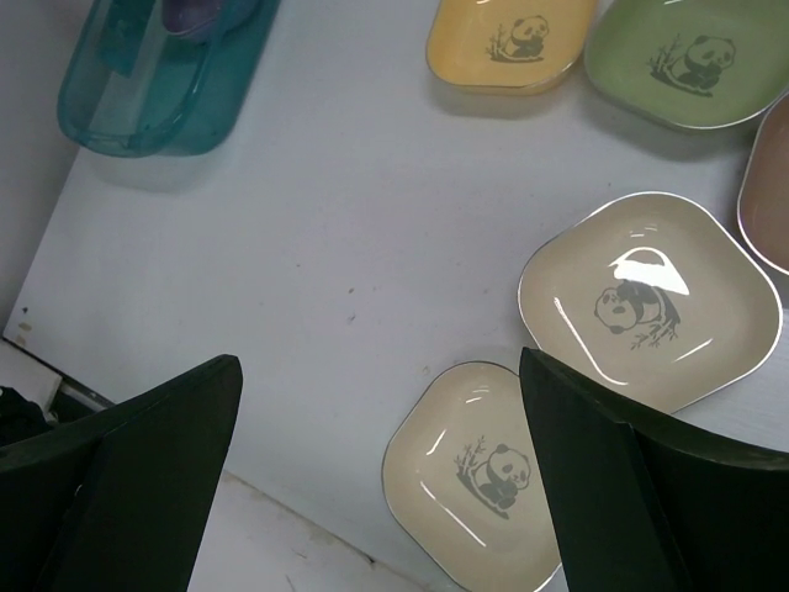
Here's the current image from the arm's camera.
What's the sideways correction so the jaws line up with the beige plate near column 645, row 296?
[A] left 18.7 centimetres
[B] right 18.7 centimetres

[B]

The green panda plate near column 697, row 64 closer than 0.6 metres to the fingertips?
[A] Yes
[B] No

[A]

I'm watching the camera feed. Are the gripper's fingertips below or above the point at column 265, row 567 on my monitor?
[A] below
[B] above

[B]

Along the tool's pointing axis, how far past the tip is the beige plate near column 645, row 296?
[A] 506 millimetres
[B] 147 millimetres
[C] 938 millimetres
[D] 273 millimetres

[B]

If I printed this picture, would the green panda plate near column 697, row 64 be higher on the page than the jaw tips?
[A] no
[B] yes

[B]

